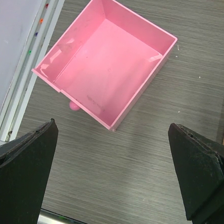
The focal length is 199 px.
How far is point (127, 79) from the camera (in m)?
0.35
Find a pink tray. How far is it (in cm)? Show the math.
Location: (135, 20)
Edge pixels: (70, 104), (137, 14)
Span in pixels = √((137 - 70)² + (104 - 14)²) = 112 px
Physical span ≈ 18.3 cm
Distance from the camera = focal length · physical span / span in pixels = 199 · 18.3 / 112 = 32.5 cm
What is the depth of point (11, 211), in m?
0.08
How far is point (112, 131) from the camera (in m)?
0.34
